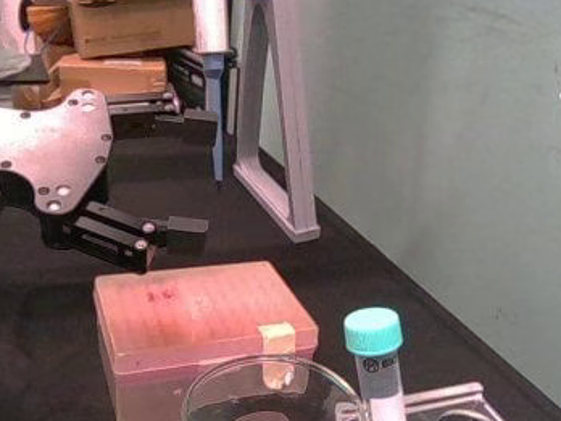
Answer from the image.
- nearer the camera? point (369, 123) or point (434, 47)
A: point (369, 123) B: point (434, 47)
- B
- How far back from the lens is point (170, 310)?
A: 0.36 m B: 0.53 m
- A
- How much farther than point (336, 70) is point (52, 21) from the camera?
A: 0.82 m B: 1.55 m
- A
